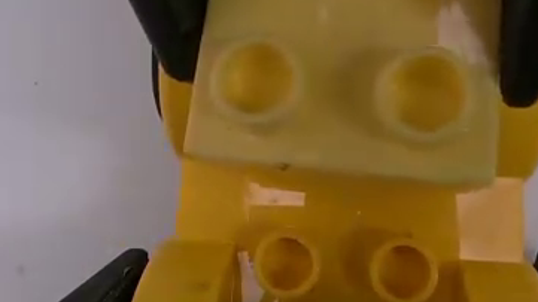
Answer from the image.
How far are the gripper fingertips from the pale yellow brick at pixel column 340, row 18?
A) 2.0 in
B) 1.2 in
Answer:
A
